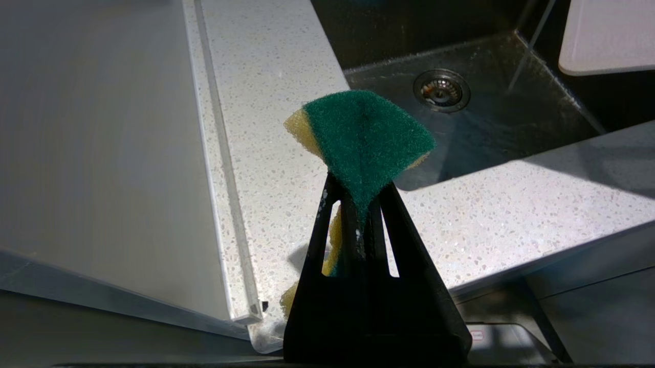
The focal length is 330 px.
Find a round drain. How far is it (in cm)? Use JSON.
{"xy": [442, 92], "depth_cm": 68.7}
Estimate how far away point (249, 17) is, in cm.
46.9
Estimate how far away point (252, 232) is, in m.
0.32
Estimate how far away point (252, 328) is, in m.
0.28
